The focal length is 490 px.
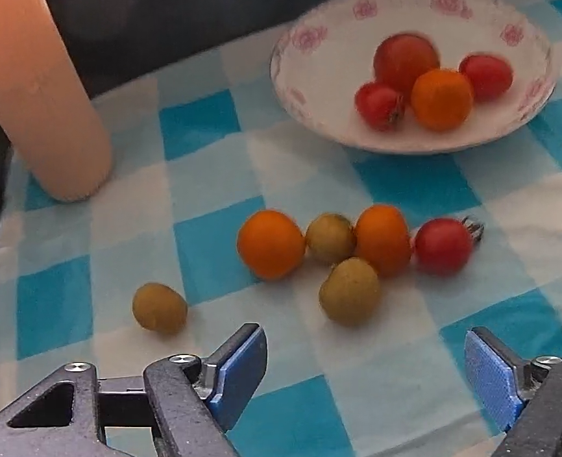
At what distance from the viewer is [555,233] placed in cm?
21.6

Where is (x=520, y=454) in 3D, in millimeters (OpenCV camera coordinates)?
(35, 35, 62)

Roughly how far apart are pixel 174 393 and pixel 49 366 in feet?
0.590

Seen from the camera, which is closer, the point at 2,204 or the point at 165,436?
the point at 165,436

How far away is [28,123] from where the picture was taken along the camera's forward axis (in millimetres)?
243

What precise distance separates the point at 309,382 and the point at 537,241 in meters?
0.131

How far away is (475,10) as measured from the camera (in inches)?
11.87

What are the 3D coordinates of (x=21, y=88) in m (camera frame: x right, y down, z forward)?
(-0.142, -0.072, 0.227)

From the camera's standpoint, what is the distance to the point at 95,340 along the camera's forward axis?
0.777 ft

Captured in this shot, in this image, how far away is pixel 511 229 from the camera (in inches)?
8.83

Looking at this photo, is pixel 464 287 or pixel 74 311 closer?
pixel 464 287

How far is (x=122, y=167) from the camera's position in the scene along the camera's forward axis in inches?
12.27

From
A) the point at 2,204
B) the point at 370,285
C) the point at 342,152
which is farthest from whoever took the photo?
the point at 2,204

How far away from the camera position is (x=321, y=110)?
0.284 m

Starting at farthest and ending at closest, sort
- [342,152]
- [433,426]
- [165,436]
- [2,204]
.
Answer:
[2,204] → [342,152] → [433,426] → [165,436]

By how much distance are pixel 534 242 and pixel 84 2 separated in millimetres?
330

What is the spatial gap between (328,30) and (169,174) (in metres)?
0.149

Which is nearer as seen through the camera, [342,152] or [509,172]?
[509,172]

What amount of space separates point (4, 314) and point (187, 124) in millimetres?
172

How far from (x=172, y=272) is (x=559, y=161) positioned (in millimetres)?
223

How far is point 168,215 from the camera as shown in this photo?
278 mm

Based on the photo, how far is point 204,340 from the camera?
0.742 feet

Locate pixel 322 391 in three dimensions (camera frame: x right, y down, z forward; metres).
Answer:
(0.016, 0.070, 0.200)
